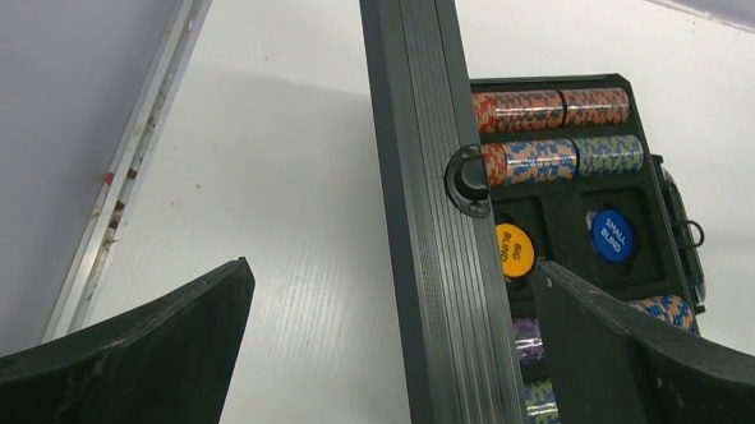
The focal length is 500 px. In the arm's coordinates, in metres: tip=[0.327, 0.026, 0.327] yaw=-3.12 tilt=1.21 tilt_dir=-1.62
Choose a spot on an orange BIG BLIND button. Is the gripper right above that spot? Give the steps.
Orange BIG BLIND button: pixel (515, 243)
Where the gripper would land: (340, 344)
Error right in the image ≈ 0.151 m
Error up in the image ≈ 0.087 m
Image right, in the arm's axes = (cos(yaw), sin(yaw)) = (cos(-3.12), sin(-3.12)) = (-1.000, -0.022)
Image up, in the arm's axes = (-sin(yaw), cos(yaw)) = (0.022, -1.000)
Move = error right * image right + error up * image up = 0.151 * (-1.000, -0.022) + 0.087 * (0.022, -1.000) = (-0.149, -0.090) m
Goal = tip + move = (0.327, 0.026) + (-0.149, -0.090) = (0.178, -0.064) m
Length of the move = sqrt((-0.149)^2 + (-0.090)^2) = 0.174 m
Lined up (within 0.02 m)? 0.174 >= 0.02, so no
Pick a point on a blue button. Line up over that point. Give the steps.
Blue button: pixel (611, 230)
Where the gripper would land: (340, 344)
Error right in the image ≈ 0.242 m
Error up in the image ≈ 0.101 m
Image right, in the arm's axes = (cos(yaw), sin(yaw)) = (cos(-3.12), sin(-3.12)) = (-1.000, -0.022)
Image up, in the arm's axes = (-sin(yaw), cos(yaw)) = (0.022, -1.000)
Move = error right * image right + error up * image up = 0.242 * (-1.000, -0.022) + 0.101 * (0.022, -1.000) = (-0.240, -0.106) m
Goal = tip + move = (0.327, 0.026) + (-0.240, -0.106) = (0.087, -0.080) m
Length of the move = sqrt((-0.240)^2 + (-0.106)^2) = 0.262 m
Already lined up (within 0.02 m)? 0.262 >= 0.02, so no
